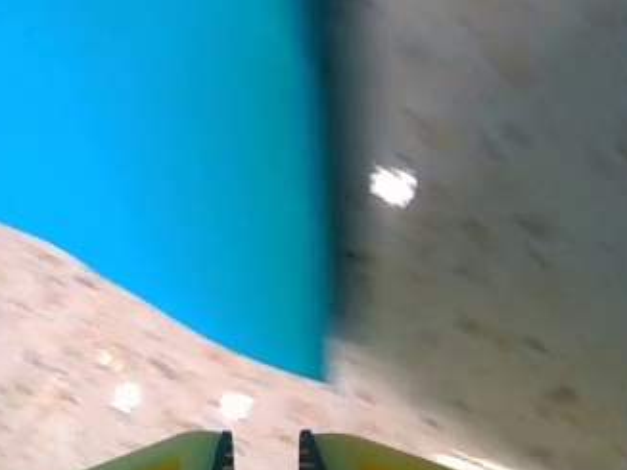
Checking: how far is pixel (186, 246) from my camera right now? 11.2 centimeters
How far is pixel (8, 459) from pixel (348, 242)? 13.8 centimeters
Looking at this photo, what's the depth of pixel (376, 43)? 8.2 centimeters
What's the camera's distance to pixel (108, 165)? 11.4 centimeters
